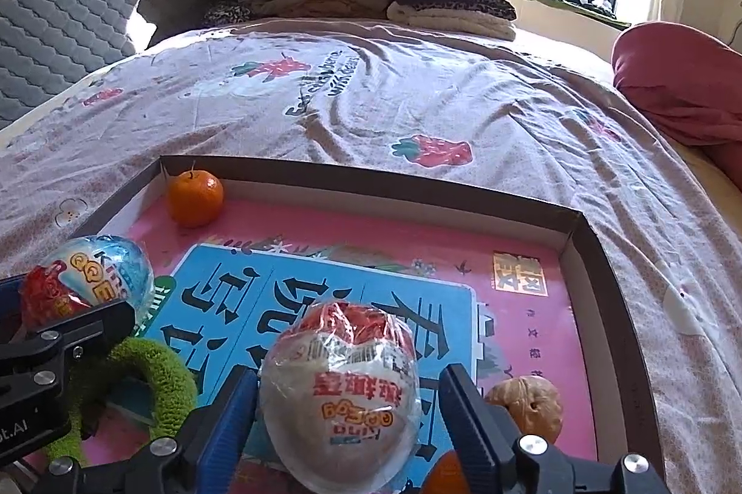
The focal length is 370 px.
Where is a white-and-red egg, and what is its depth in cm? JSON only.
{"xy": [339, 397], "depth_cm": 9.6}
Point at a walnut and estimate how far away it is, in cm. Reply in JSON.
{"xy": [527, 406], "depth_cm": 11.5}
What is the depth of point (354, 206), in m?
0.235
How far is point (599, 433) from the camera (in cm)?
12.9
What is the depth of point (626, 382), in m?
0.129
